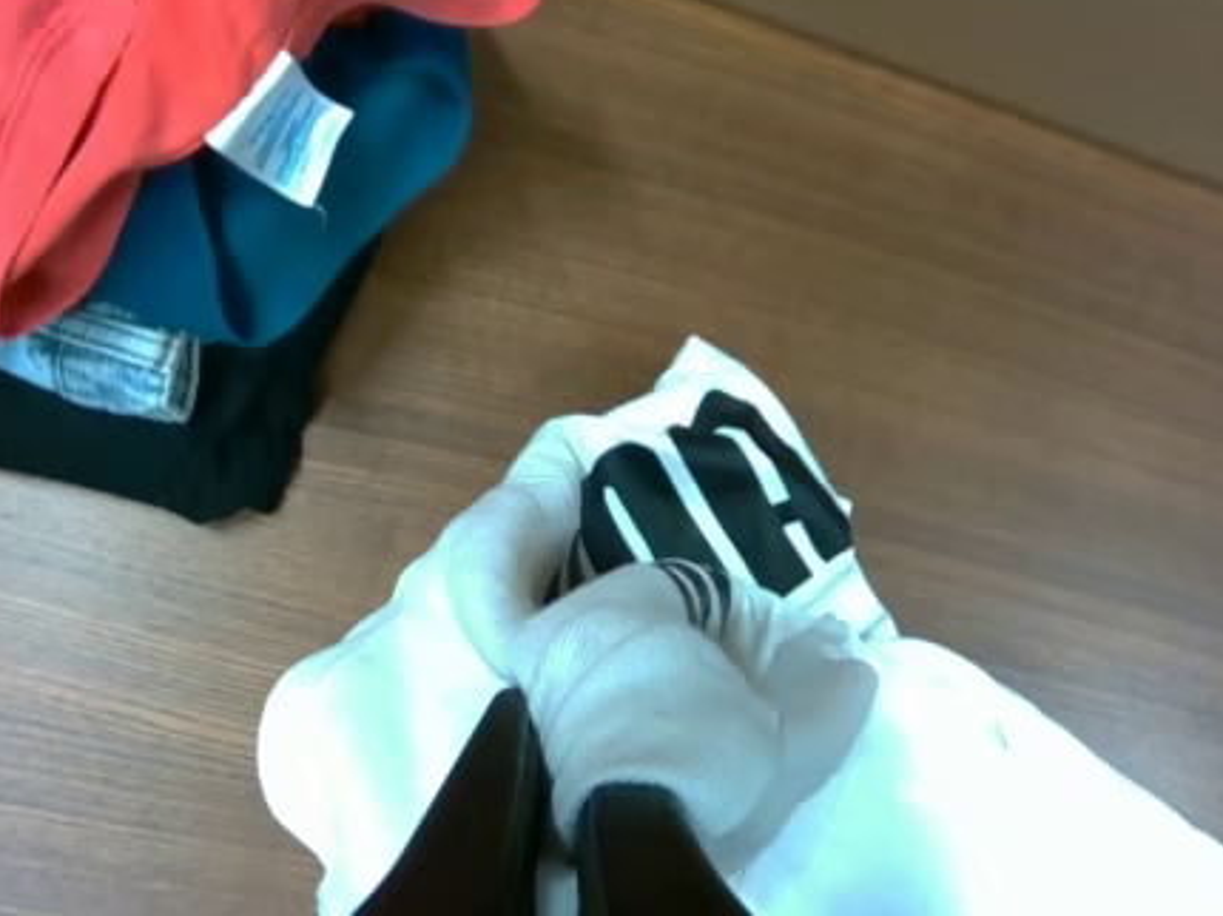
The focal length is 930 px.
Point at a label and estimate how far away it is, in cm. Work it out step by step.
Pixel: (282, 129)
Opposite edges: (245, 96), (325, 168)
Span in pixels = sqrt((325 - 245)^2 + (168 - 96)^2) = 108 px
Physical span: about 3.2 cm
Depth = focal length * physical span / span in pixels = 930 * 3.2 / 108 = 27.6 cm
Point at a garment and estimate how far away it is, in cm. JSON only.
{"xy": [24, 52], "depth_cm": 25.3}
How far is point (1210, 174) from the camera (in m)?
0.479
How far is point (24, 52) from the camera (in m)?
0.253
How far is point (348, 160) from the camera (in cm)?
30.2
